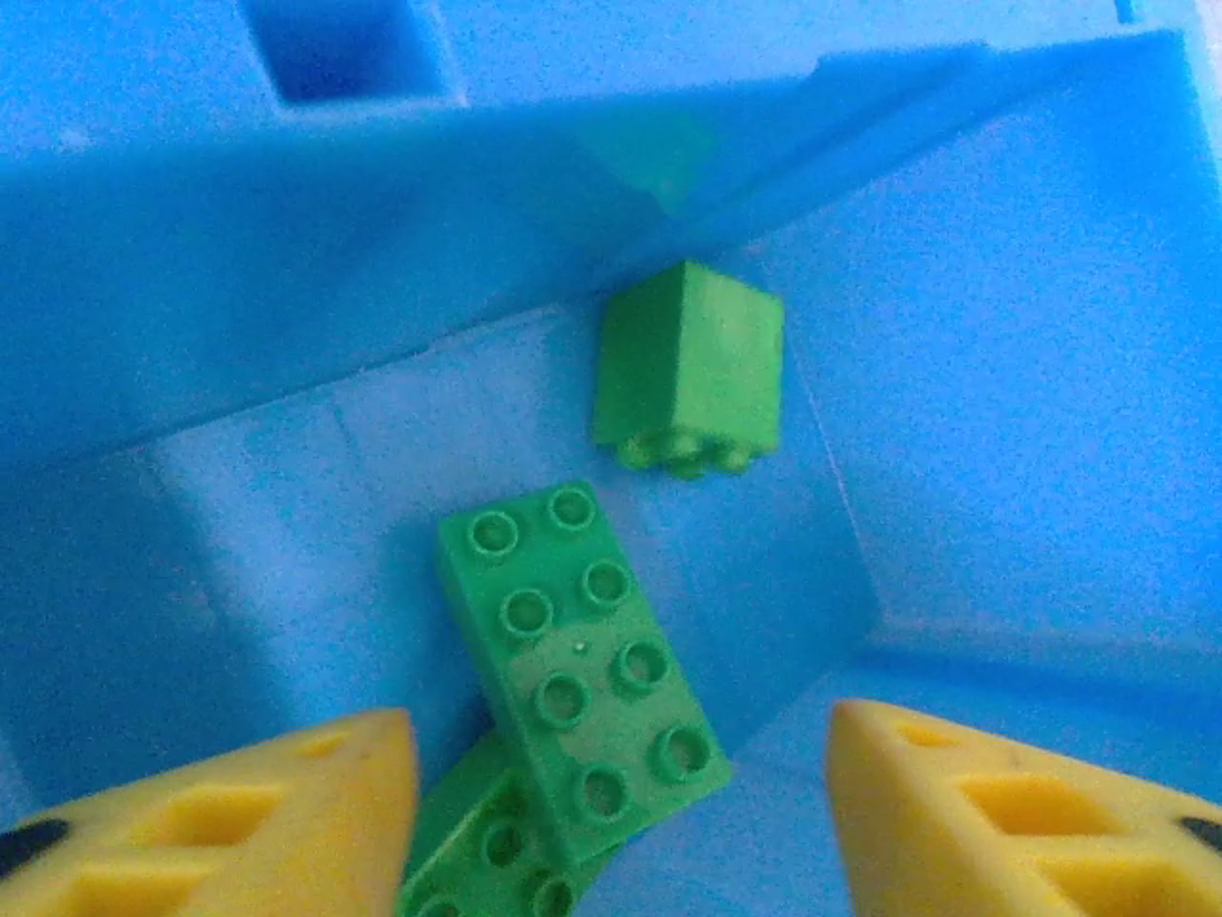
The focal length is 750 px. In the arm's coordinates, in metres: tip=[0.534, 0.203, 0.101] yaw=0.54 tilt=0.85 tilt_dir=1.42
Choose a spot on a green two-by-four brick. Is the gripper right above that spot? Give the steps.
Green two-by-four brick: at (581, 669)
Where the gripper would land: (409, 688)
Error right in the image ≈ 0.025 m
Error up in the image ≈ 0.004 m
Image right, in the arm's axes = (cos(yaw), sin(yaw)) = (cos(0.54), sin(0.54)) = (0.858, 0.514)
Image up, in the arm's axes = (-sin(yaw), cos(yaw)) = (-0.514, 0.858)
Move = error right × image right + error up × image up = 0.025 × (0.858, 0.514) + 0.004 × (-0.514, 0.858) = (0.019, 0.016) m
Target = tip + move = (0.534, 0.203) + (0.019, 0.016) = (0.553, 0.219) m
Distance to move = √(0.019² + 0.016²) = 0.025 m
Lined up (within 0.02 m)? 0.025 ≥ 0.02, so no
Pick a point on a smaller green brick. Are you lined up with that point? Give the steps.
Smaller green brick: at (688, 365)
Where the gripper would land: (409, 688)
Error right in the image ≈ 0.047 m
Error up in the image ≈ 0.067 m
Image right, in the arm's axes = (cos(yaw), sin(yaw)) = (cos(0.54), sin(0.54)) = (0.858, 0.514)
Image up, in the arm's axes = (-sin(yaw), cos(yaw)) = (-0.514, 0.858)
Move = error right × image right + error up × image up = 0.047 × (0.858, 0.514) + 0.067 × (-0.514, 0.858) = (0.006, 0.082) m
Target = tip + move = (0.534, 0.203) + (0.006, 0.082) = (0.540, 0.285) m
Distance to move = √(0.006² + 0.082²) = 0.082 m
Lined up (within 0.02 m)? 0.082 ≥ 0.02, so no
